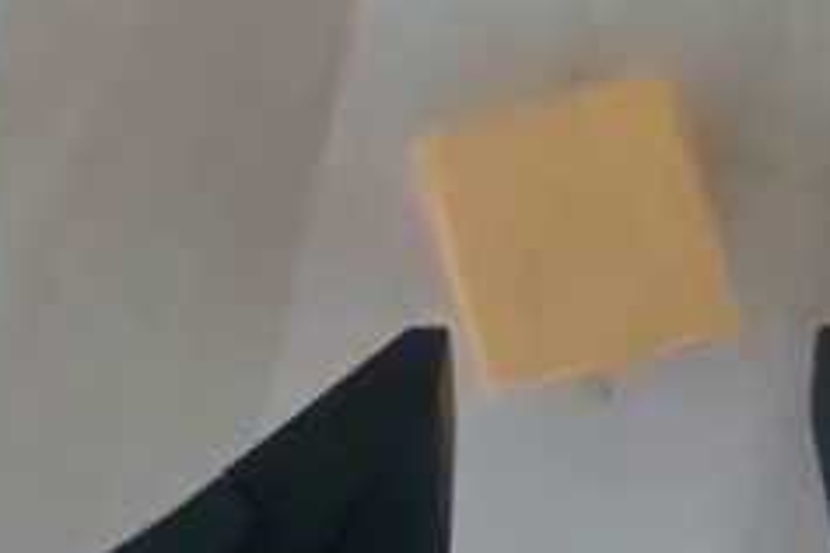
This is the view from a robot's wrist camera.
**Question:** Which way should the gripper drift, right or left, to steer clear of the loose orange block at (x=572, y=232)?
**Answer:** left

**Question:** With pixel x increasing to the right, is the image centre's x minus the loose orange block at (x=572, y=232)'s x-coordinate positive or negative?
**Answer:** negative

